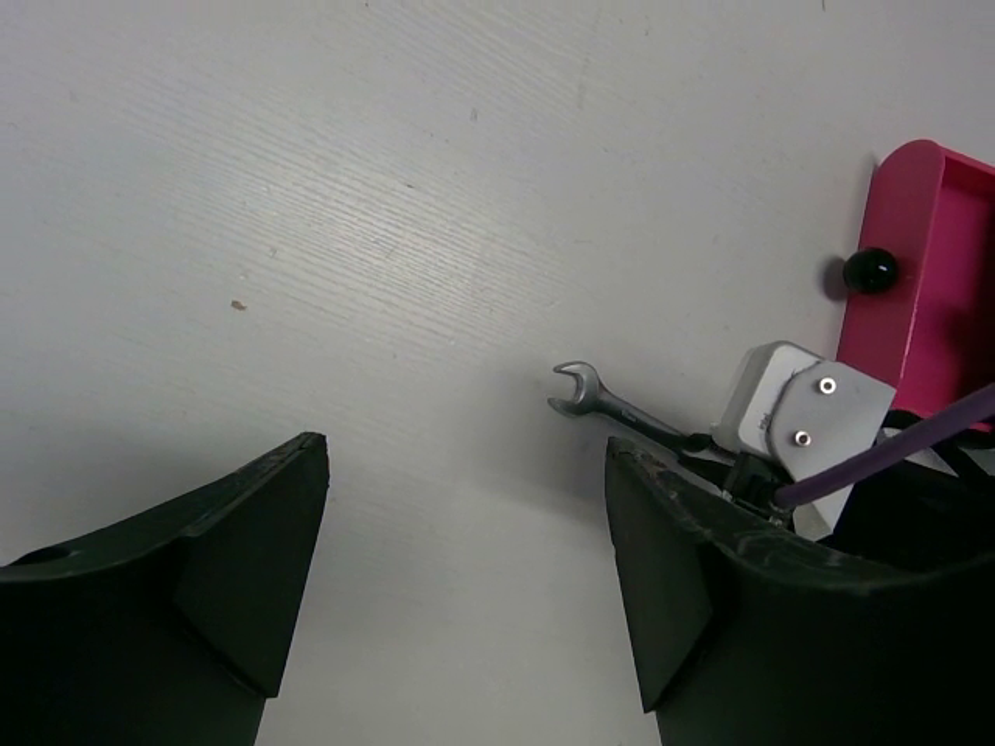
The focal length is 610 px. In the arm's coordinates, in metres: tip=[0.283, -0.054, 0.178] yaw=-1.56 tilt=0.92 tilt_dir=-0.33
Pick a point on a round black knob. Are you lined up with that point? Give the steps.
Round black knob: pixel (872, 268)
Spot straight below the gripper: (345, 402)
Offset right in the picture ~ 0.321 m
Offset up in the picture ~ 0.079 m
Picture right, in the arm's axes = (cos(yaw), sin(yaw)) = (cos(-1.56), sin(-1.56)) = (0.011, -1.000)
Picture up, in the arm's axes = (-sin(yaw), cos(yaw)) = (1.000, 0.011)
Move = offset right * picture right + offset up * picture up = 0.321 * (0.011, -1.000) + 0.079 * (1.000, 0.011) = (0.083, -0.320) m
Target = tip + move = (0.283, -0.054) + (0.083, -0.320) = (0.366, -0.374) m
Length of the move = sqrt(0.083**2 + (-0.320)**2) = 0.331 m
Lined up (within 0.02 m)? 0.331 >= 0.02, so no
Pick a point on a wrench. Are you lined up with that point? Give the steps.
Wrench: pixel (593, 397)
Spot straight below the gripper: (345, 402)
Offset right in the picture ~ 0.139 m
Offset up in the picture ~ -0.001 m
Picture right, in the arm's axes = (cos(yaw), sin(yaw)) = (cos(-1.56), sin(-1.56)) = (0.011, -1.000)
Picture up, in the arm's axes = (-sin(yaw), cos(yaw)) = (1.000, 0.011)
Move = offset right * picture right + offset up * picture up = 0.139 * (0.011, -1.000) + (-0.001) * (1.000, 0.011) = (0.001, -0.139) m
Target = tip + move = (0.283, -0.054) + (0.001, -0.139) = (0.284, -0.193) m
Length of the move = sqrt(0.001**2 + (-0.139)**2) = 0.139 m
Lined up (within 0.02 m)? 0.139 >= 0.02, so no
